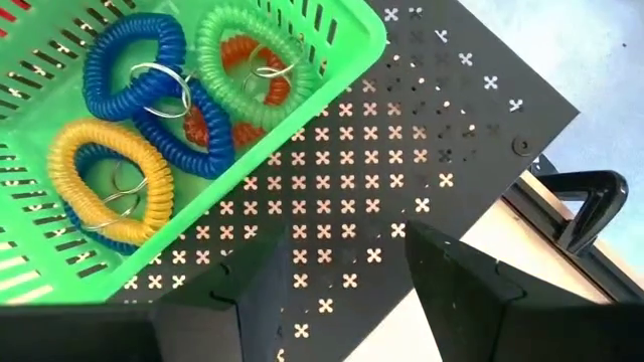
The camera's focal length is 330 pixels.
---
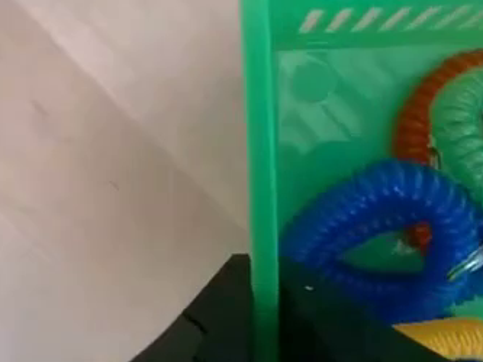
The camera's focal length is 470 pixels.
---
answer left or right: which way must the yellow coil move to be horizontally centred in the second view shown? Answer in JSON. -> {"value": "left"}
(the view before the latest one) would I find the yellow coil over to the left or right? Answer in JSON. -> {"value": "left"}
